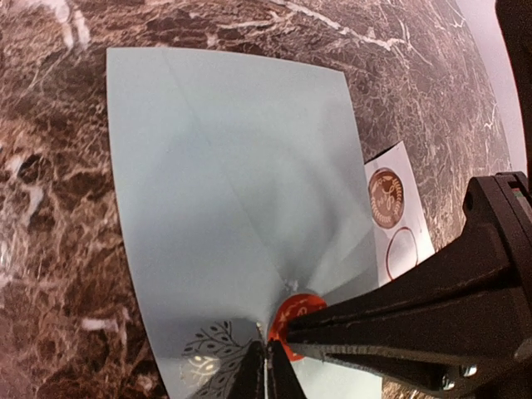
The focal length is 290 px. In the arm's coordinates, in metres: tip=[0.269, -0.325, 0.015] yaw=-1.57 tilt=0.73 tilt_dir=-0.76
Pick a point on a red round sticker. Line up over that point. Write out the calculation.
Red round sticker: at (297, 317)
Where the gripper would land: (258, 346)
Gap right in the picture ≈ 0.011 m
Gap up in the picture ≈ 0.012 m
Picture right, in the arm's axes = (cos(yaw), sin(yaw)) = (cos(-1.57), sin(-1.57)) = (0.001, -1.000)
Picture up, in the arm's axes = (-sin(yaw), cos(yaw)) = (1.000, 0.001)
Move = gap right × picture right + gap up × picture up = 0.011 × (0.001, -1.000) + 0.012 × (1.000, 0.001) = (0.012, -0.011) m
Goal = tip + move = (0.269, -0.325) + (0.012, -0.011) = (0.281, -0.336) m
Distance to move = √(0.012² + (-0.011)²) = 0.016 m
Lined up before moving (within 0.02 m)? 0.016 < 0.02, so yes
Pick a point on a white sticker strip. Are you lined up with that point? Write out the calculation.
White sticker strip: at (397, 224)
Where the gripper would land: (258, 346)
Gap right in the picture ≈ 0.093 m
Gap up in the picture ≈ 0.043 m
Picture right, in the arm's axes = (cos(yaw), sin(yaw)) = (cos(-1.57), sin(-1.57)) = (0.001, -1.000)
Picture up, in the arm's axes = (-sin(yaw), cos(yaw)) = (1.000, 0.001)
Move = gap right × picture right + gap up × picture up = 0.093 × (0.001, -1.000) + 0.043 × (1.000, 0.001) = (0.043, -0.093) m
Goal = tip + move = (0.269, -0.325) + (0.043, -0.093) = (0.312, -0.418) m
Distance to move = √(0.043² + (-0.093)²) = 0.102 m
Lined up (within 0.02 m)? 0.102 ≥ 0.02, so no
